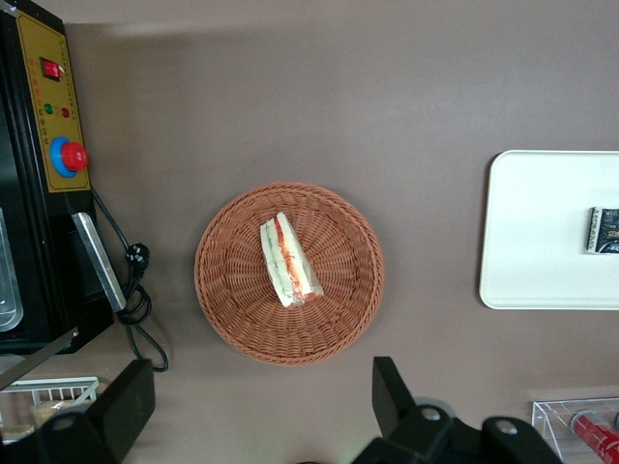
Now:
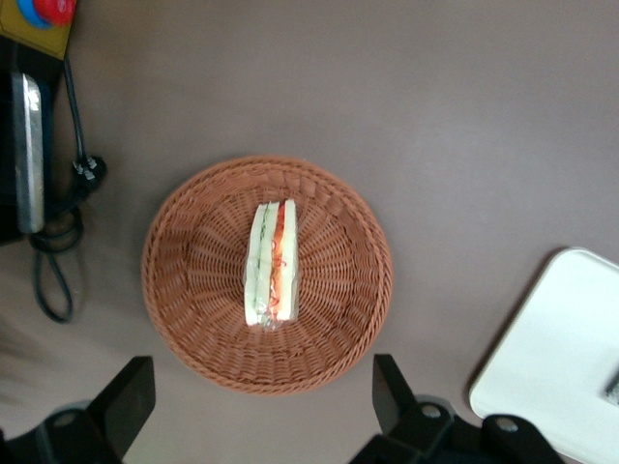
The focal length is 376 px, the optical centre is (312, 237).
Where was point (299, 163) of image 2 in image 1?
[273, 185]
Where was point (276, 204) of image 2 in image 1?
[271, 220]
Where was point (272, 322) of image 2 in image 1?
[300, 298]
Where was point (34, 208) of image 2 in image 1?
[116, 292]
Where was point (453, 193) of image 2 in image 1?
[394, 154]
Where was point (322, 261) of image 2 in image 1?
[322, 245]
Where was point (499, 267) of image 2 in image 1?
[455, 191]
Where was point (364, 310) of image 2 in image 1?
[367, 267]
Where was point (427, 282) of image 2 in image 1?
[408, 226]
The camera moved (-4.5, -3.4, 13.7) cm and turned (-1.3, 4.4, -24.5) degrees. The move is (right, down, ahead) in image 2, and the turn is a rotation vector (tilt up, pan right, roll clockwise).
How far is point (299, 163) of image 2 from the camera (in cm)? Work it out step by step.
Same point in image 1: (273, 185)
Lens distortion: small
Without the rotation = (273, 185) rotated by (1.3, -4.4, 24.5) degrees = (272, 158)
Disparity in x = 272 - 299 = -27 px
Pixels from centre = 272 - 312 = -40 px
Depth = (focal length * move right - pixels from centre * move ahead) / disparity = (376 * (-4.5) - (-40) * 13.7) / (-27) = (-1692 - (-548)) / (-27) = -1144 / (-27) = 42.4 cm
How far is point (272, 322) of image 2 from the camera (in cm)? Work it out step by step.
Same point in image 1: (300, 298)
Lens distortion: small
Without the rotation = (300, 298) rotated by (1.3, -4.4, 24.5) degrees = (249, 273)
Disparity in y = 273 - 322 = -49 px
Pixels from centre = 273 - 237 = 36 px
Depth = (focal length * move down - pixels from centre * move ahead) / disparity = (376 * (-3.4) - 36 * 13.7) / (-49) = (-1278.4 - 493.2) / (-49) = -1771.6 / (-49) = 36.2 cm
